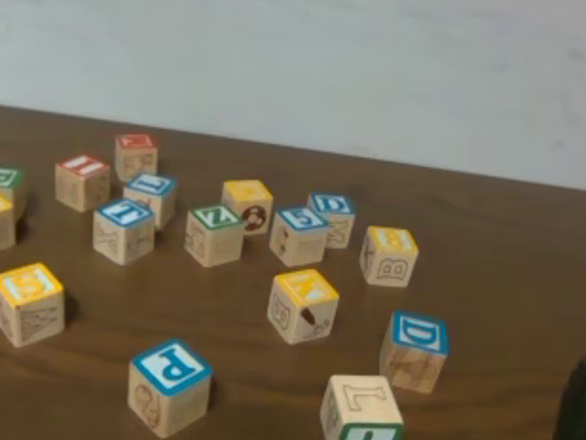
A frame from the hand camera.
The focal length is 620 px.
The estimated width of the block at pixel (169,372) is 4 centimeters.
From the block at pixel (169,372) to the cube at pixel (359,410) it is 9 centimeters.
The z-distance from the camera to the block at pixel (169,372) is 30 centimeters.
